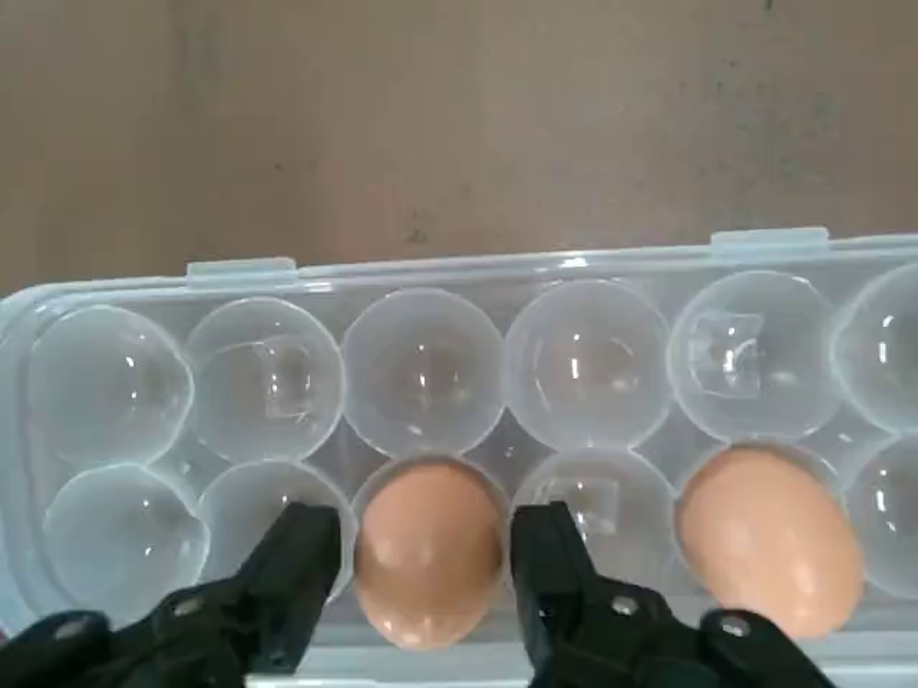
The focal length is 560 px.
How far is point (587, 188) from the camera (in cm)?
18.2
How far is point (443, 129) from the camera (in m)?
0.183
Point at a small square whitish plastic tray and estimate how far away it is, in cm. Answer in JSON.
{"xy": [174, 407], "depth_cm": 17.1}
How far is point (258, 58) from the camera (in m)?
0.184
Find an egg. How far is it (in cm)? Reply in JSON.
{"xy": [769, 543], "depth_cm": 14.2}
